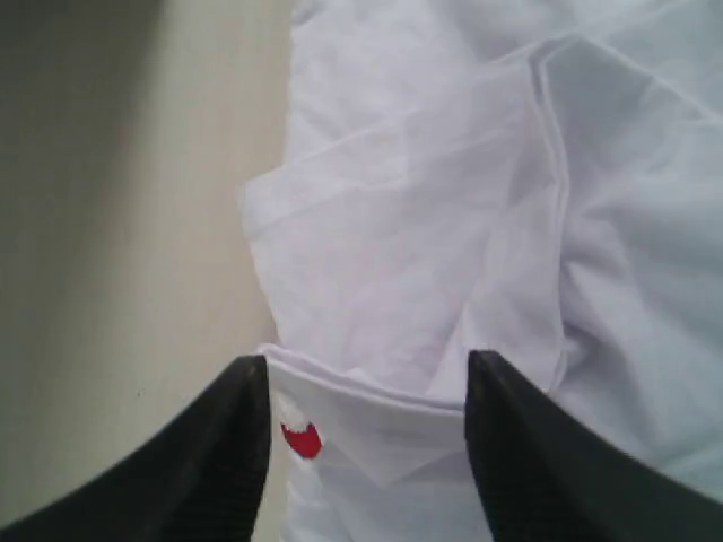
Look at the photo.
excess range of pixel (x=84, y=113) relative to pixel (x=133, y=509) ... 0.239 metres
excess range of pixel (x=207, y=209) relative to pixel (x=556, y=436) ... 0.187 metres
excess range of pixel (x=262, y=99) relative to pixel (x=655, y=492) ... 0.175 metres
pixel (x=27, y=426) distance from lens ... 0.368 metres
